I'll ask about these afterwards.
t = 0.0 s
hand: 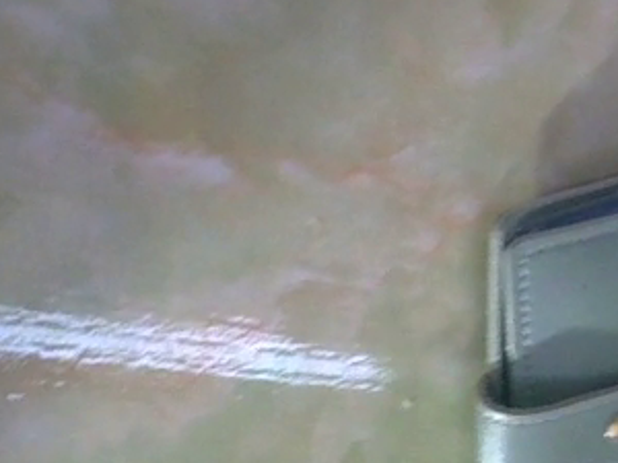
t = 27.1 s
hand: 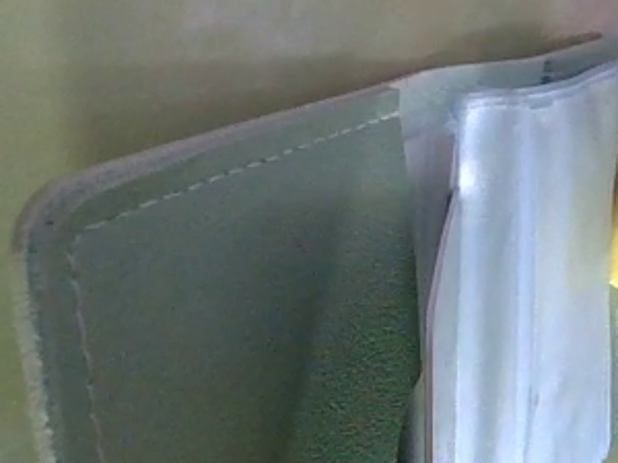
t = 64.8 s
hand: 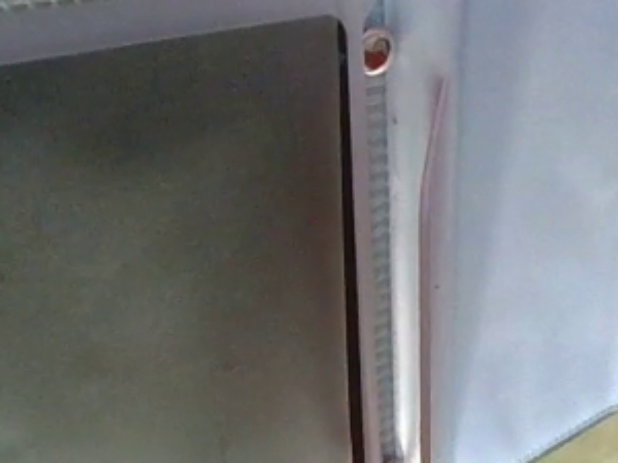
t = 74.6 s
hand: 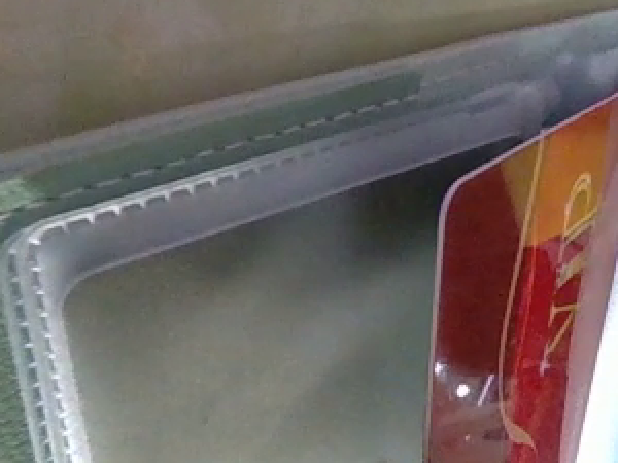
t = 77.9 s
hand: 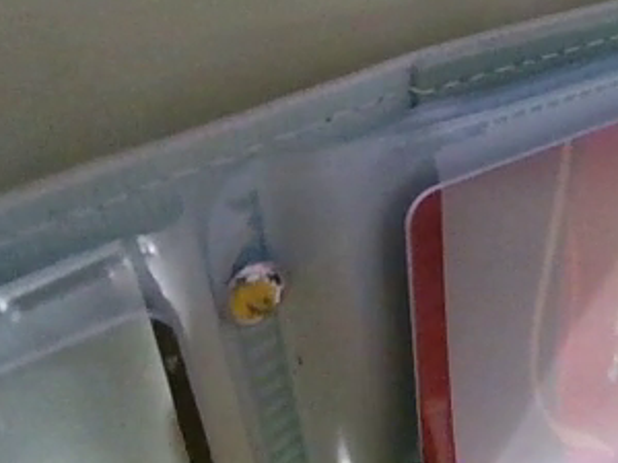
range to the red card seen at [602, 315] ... 92 millimetres.
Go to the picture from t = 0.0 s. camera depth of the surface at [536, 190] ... 181 millimetres.
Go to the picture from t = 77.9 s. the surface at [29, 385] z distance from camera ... 64 millimetres.
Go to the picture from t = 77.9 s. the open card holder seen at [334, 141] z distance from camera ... 69 millimetres.
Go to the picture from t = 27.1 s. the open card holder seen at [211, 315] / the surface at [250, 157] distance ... 18 millimetres.
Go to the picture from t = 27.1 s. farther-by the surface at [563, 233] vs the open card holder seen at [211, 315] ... 57 millimetres.
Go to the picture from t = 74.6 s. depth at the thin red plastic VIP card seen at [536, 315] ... 107 millimetres.
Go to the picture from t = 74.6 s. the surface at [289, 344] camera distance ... 99 millimetres.
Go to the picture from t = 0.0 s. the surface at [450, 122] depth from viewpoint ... 166 millimetres.
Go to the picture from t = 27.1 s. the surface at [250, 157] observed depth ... 90 millimetres.
